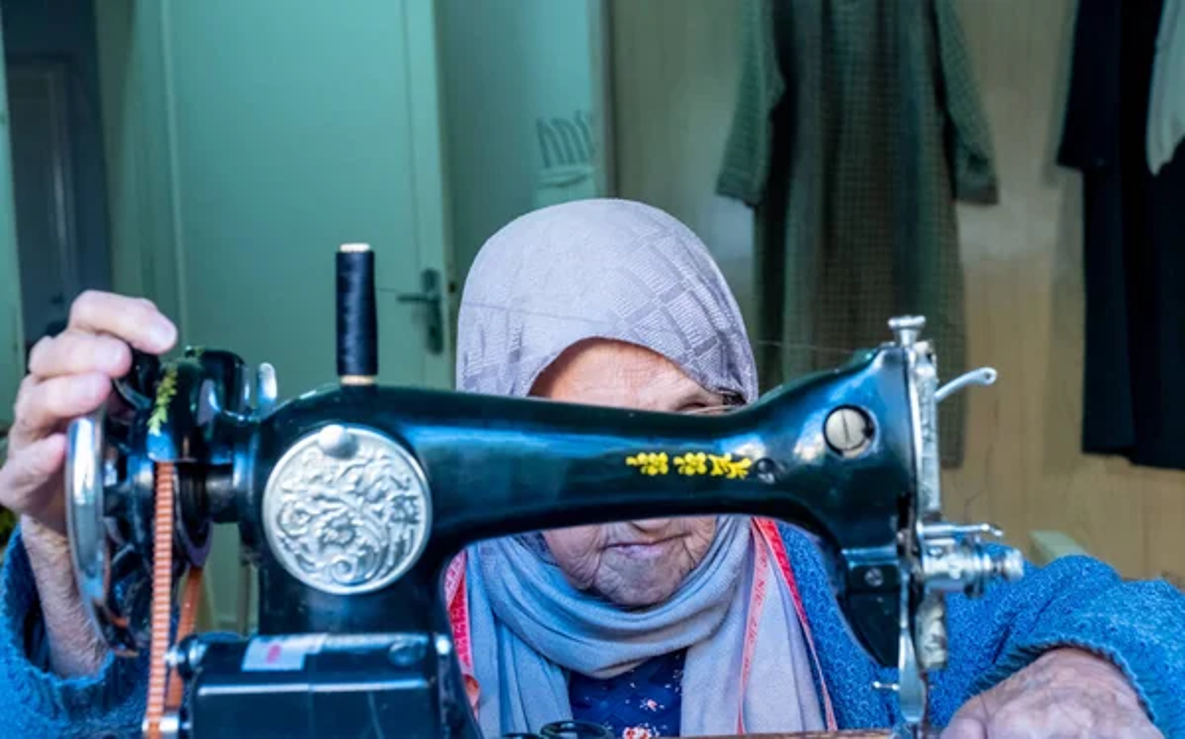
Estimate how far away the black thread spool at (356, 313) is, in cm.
77.4
